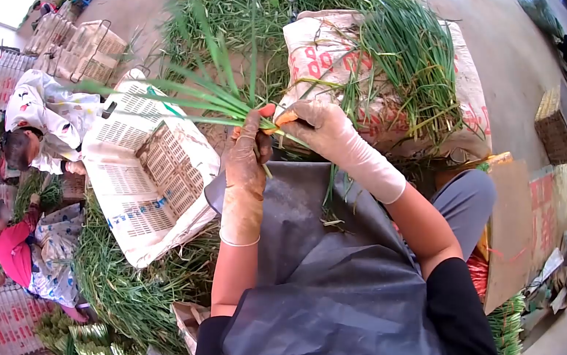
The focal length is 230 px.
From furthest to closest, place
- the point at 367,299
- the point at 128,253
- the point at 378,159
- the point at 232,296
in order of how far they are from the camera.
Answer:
the point at 128,253, the point at 232,296, the point at 378,159, the point at 367,299

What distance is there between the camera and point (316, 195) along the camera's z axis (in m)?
0.517

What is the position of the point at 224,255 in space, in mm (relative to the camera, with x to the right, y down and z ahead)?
(-97, 128, 346)

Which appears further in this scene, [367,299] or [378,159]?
[378,159]

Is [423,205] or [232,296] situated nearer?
[423,205]

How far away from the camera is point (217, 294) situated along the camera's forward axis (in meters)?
0.342

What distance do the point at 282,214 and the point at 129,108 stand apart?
892 mm

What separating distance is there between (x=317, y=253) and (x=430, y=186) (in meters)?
0.679

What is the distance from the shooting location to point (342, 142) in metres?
0.280

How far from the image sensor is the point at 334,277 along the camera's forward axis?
33.4cm

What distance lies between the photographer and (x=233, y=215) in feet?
1.045

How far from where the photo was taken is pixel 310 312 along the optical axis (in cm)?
24.4

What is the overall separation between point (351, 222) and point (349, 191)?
2.85 inches

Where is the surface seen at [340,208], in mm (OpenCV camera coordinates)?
(132, 70, 510)

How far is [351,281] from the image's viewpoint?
0.322m

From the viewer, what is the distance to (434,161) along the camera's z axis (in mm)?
815

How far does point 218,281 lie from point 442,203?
0.529 m

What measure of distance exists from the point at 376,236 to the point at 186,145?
0.547 meters

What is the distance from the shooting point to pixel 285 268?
43.1 cm

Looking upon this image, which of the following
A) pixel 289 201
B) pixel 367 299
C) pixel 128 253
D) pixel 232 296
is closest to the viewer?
pixel 367 299

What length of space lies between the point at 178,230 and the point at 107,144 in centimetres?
72.2

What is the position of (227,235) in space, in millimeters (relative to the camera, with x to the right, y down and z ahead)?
(-87, 90, 334)
